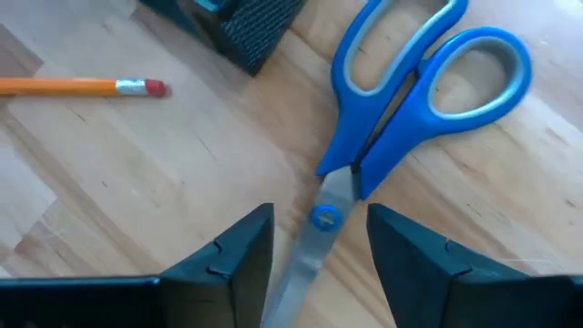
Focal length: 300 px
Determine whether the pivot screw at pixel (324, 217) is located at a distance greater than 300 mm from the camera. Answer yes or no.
No
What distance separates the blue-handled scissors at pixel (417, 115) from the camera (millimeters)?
~122 mm
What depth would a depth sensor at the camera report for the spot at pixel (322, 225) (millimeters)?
~126 mm
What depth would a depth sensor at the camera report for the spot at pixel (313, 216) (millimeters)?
~127 mm
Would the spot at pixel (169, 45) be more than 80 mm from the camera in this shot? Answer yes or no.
Yes
